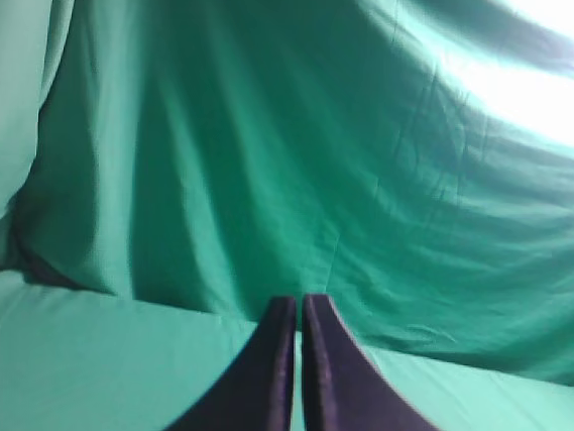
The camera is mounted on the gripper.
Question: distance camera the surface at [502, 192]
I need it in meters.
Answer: Approx. 0.785 meters

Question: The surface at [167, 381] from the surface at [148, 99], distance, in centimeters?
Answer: Approx. 37.0 centimeters

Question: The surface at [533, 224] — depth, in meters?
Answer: Approx. 0.811 meters

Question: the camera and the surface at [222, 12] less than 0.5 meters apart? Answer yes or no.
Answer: No

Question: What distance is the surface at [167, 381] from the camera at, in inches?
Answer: Approx. 22.3 inches

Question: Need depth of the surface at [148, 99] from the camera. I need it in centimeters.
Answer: Approx. 68.5 centimeters

